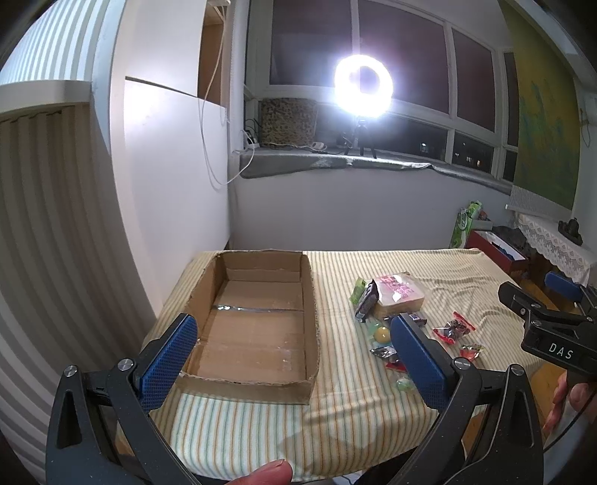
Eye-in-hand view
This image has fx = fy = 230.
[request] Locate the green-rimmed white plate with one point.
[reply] not in frame
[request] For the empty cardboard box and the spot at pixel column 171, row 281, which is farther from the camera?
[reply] the spot at pixel column 171, row 281
